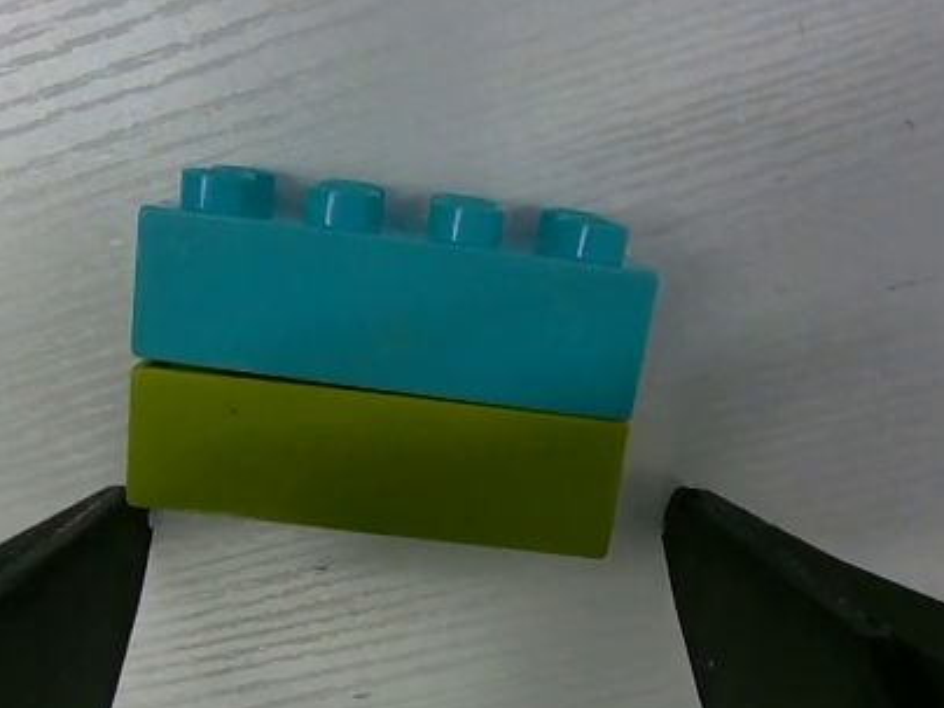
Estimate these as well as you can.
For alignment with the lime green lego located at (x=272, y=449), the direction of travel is left.
